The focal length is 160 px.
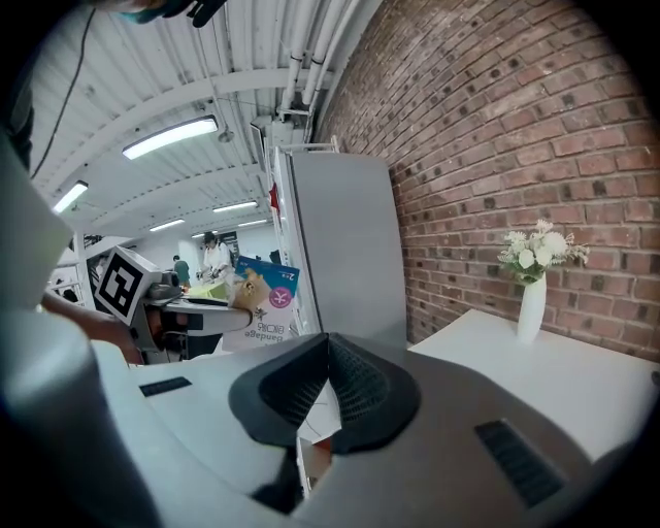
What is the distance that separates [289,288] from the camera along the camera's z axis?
224mm

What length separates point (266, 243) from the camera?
16.747ft

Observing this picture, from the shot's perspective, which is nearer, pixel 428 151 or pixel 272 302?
pixel 272 302

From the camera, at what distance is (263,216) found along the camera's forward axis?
4.87 m

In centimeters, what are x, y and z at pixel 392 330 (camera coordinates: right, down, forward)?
(35.5, 39.1, 81.1)

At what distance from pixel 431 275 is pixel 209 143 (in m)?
3.33

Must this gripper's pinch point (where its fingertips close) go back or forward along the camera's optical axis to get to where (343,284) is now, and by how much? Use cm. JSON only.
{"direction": "forward", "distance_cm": 58.6}

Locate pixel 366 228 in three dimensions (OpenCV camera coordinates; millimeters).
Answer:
(172, -154, 711)

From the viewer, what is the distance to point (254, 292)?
202mm

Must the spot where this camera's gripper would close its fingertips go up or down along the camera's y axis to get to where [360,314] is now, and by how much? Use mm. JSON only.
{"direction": "down", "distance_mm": 202}

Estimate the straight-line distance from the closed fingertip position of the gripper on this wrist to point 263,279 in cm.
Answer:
13.5

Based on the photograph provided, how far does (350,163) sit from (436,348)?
80.9 cm

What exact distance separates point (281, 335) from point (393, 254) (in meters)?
0.70

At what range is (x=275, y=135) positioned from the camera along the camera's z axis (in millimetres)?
1701

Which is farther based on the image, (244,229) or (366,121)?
(244,229)

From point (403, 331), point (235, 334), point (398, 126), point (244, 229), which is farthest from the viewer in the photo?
point (244, 229)

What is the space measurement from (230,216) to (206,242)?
2.87 meters

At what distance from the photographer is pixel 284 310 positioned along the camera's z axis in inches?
8.66

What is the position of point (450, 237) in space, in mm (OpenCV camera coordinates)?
(514, -102, 570)

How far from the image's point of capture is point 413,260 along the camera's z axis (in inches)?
31.96

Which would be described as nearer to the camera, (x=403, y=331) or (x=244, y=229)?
(x=403, y=331)

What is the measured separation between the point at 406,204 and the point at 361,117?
2.529 feet

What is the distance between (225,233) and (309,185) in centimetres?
536.5

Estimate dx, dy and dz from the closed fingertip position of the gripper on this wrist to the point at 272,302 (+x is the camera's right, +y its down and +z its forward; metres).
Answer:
(-0.074, 0.006, 0.107)

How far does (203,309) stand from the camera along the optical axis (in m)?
0.15

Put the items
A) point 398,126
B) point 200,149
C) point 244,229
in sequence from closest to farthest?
point 398,126
point 200,149
point 244,229

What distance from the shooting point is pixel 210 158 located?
217.0 cm
